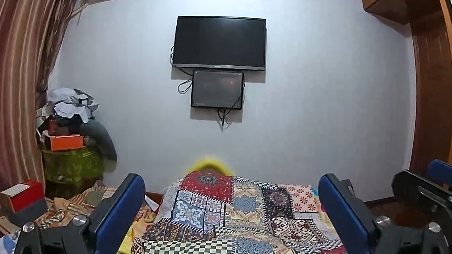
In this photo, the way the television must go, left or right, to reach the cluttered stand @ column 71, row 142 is left.
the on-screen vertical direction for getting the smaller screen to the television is up
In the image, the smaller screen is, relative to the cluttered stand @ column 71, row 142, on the right.
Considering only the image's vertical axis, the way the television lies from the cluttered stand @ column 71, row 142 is up.
